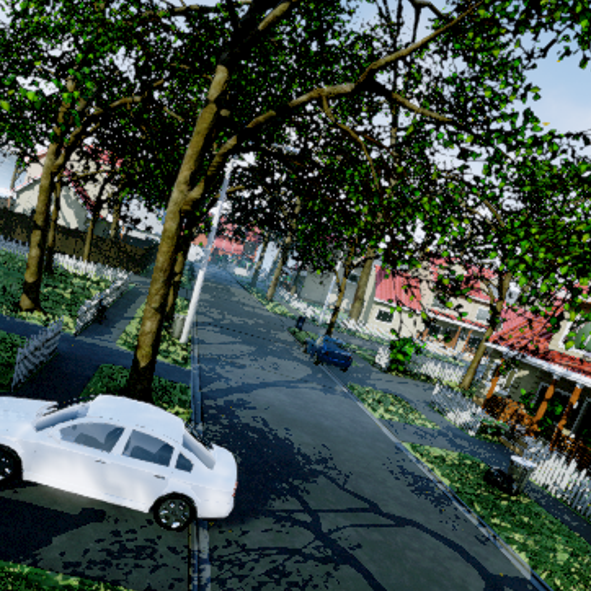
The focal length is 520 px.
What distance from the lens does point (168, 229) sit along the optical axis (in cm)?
1191

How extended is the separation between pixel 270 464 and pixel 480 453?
10.0m

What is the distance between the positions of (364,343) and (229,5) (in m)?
34.6

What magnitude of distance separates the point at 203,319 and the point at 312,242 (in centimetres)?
1788

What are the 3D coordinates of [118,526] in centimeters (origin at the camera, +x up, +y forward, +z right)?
(-348, 713, -267)

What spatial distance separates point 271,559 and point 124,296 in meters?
23.9

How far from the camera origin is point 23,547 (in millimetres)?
5904

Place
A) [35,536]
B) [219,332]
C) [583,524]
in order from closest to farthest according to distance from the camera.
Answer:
[35,536] < [583,524] < [219,332]

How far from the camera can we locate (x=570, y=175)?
1520 cm

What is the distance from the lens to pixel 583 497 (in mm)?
15202

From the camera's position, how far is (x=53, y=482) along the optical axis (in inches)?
281

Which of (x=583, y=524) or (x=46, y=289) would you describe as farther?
(x=46, y=289)

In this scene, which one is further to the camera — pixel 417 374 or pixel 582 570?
pixel 417 374

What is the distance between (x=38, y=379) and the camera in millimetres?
11939

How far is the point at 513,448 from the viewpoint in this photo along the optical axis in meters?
20.3

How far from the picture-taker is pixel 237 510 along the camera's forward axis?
8.99 meters

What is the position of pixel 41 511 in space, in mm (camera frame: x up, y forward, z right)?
(-3132, 6780, -3684)

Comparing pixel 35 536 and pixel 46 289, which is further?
pixel 46 289

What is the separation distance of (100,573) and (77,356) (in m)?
9.89

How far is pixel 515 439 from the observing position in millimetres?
20941

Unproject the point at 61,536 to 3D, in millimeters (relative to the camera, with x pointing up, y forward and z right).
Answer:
(-3306, 6404, -3221)

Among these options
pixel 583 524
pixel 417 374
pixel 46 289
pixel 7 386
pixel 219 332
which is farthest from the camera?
pixel 417 374

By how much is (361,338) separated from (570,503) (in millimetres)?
31886
